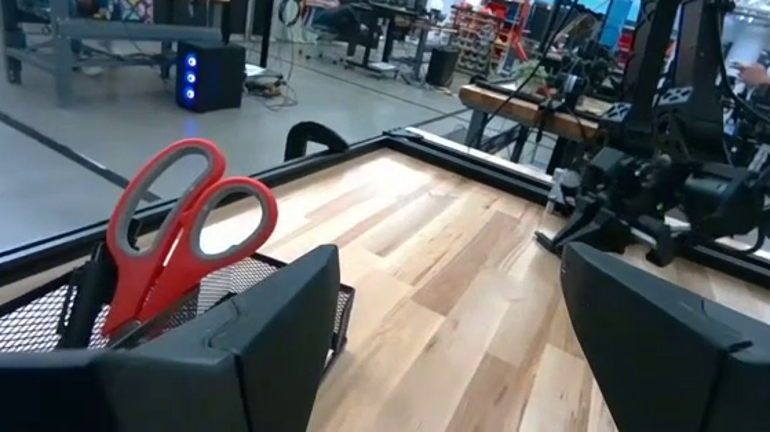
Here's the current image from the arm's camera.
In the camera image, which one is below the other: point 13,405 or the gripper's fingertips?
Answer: In the camera image, point 13,405 is below the gripper's fingertips.
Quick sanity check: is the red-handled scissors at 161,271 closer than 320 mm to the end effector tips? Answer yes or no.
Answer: Yes
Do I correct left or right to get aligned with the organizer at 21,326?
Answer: Left, as far as I can tell.
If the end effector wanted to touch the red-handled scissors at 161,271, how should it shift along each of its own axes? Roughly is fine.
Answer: You'd move 14 cm left, 6 cm down and 9 cm forward.
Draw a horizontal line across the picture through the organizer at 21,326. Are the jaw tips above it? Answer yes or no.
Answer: Yes.
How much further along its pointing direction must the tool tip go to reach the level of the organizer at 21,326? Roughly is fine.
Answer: The organizer at 21,326: 7 cm.
